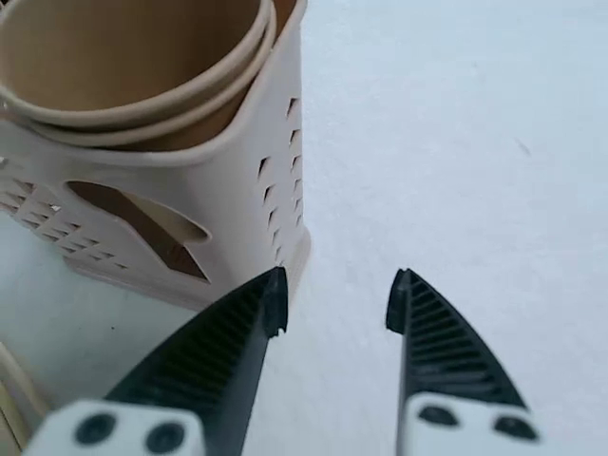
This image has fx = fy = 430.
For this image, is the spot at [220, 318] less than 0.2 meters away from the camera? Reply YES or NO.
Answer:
YES
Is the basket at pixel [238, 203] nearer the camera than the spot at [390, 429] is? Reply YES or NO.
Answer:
YES
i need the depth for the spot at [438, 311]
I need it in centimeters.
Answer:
~11.1 centimeters
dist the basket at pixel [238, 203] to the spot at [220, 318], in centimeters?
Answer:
~3.8 centimeters
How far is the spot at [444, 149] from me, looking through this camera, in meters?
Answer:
~0.289 meters
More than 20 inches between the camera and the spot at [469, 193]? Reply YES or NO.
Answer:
NO
